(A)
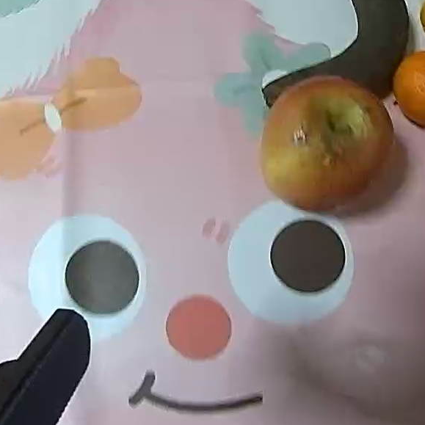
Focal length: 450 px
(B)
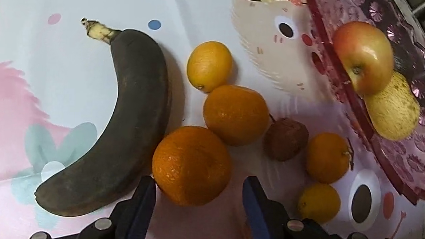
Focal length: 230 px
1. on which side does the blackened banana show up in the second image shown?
Left
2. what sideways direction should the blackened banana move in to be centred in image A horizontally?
Left
